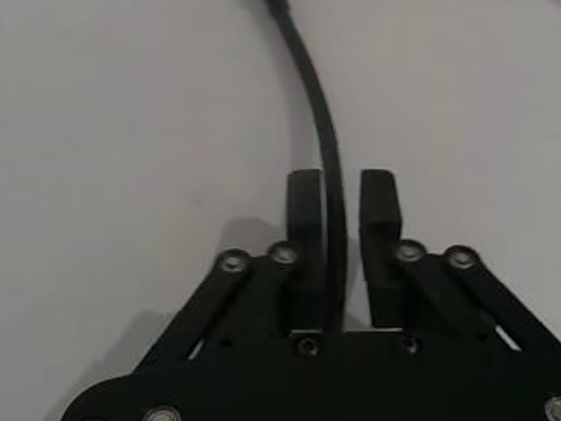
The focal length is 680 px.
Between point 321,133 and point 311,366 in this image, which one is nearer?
point 311,366

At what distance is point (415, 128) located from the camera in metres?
0.19

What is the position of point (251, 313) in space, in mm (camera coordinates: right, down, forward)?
(-6, 20, 139)

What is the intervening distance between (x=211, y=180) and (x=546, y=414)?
0.355ft

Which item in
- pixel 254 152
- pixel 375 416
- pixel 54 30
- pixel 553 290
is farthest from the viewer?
pixel 54 30

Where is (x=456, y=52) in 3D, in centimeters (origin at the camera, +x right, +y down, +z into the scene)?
(5.2, -4.7, 19.6)

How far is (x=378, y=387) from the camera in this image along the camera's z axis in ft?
0.35

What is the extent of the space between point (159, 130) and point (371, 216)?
0.07 meters

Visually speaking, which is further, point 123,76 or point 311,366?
point 123,76

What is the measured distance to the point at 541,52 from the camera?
7.65 inches

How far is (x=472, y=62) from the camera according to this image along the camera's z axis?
194mm

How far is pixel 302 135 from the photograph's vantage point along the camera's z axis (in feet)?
0.61

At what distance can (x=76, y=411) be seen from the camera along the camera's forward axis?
0.352 ft

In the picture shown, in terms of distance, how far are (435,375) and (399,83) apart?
0.348ft

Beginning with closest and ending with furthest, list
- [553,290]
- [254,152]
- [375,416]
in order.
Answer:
1. [375,416]
2. [553,290]
3. [254,152]

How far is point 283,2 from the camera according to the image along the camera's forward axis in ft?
0.67

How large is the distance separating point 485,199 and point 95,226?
10.2 centimetres

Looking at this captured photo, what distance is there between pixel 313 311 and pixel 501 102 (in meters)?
0.09

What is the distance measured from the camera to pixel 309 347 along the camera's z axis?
115 mm

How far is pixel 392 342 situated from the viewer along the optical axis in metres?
0.11

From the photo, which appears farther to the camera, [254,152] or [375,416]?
[254,152]

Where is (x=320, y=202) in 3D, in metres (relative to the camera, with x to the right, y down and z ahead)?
(0.009, -0.002, 0.161)

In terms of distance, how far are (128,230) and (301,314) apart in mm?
55
